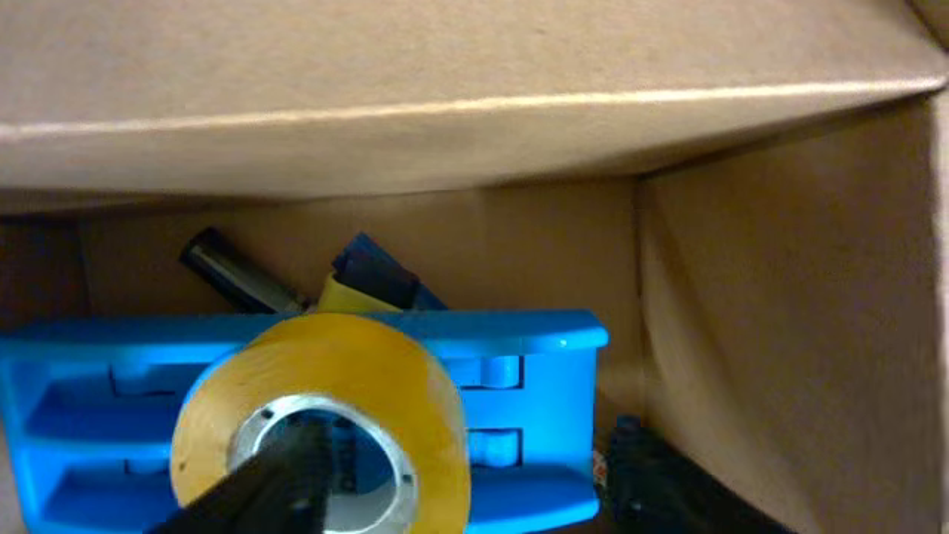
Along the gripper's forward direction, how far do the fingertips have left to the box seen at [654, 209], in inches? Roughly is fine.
3 in

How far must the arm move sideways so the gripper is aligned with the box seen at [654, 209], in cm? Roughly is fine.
6 cm right

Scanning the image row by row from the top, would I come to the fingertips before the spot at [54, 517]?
yes

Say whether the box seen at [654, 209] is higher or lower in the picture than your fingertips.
higher

